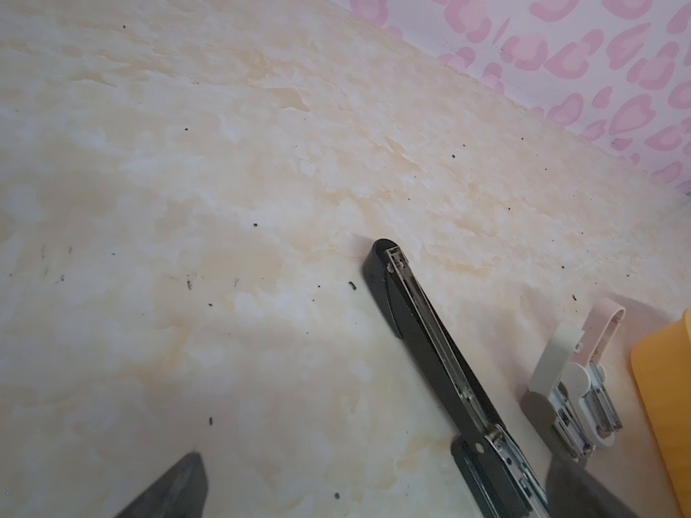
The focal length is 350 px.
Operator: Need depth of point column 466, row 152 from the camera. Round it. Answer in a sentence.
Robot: From where the picture was taken, point column 466, row 152 is about 42cm away.
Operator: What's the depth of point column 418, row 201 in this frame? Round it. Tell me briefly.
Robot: Point column 418, row 201 lies at roughly 34cm from the camera.
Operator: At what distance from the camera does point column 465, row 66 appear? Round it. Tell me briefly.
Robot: The camera depth at point column 465, row 66 is 56cm.
